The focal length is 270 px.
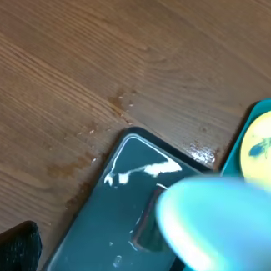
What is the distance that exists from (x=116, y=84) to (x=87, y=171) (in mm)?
151

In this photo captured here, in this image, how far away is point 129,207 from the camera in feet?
1.44

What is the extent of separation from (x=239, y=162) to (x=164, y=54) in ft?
0.78

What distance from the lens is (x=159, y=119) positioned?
1.540 feet

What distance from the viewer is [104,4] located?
48.1 centimetres

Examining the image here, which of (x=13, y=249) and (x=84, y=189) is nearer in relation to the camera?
(x=13, y=249)

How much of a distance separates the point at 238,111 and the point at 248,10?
21.0cm

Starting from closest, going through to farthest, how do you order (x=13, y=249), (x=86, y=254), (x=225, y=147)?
(x=13, y=249), (x=86, y=254), (x=225, y=147)

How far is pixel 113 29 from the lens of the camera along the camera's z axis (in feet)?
1.57

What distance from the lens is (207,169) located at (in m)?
0.46

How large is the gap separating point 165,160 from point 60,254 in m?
0.21

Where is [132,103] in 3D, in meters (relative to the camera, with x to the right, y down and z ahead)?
(-0.004, -0.053, 0.466)

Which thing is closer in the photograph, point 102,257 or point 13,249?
point 13,249

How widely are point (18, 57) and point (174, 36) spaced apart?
0.859 feet

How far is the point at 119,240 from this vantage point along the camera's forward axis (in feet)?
1.41

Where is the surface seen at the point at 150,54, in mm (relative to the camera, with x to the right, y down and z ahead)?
(28, -142, 481)

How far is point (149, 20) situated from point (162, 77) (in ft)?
0.35

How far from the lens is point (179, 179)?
0.45 m

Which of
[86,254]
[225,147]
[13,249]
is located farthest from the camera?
[225,147]

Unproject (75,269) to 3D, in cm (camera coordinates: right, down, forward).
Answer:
(-8.9, 20.2, 41.7)

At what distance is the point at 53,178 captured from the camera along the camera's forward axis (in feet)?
1.43

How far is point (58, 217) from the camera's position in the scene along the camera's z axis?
42.9cm

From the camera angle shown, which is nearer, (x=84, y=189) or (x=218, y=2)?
(x=84, y=189)
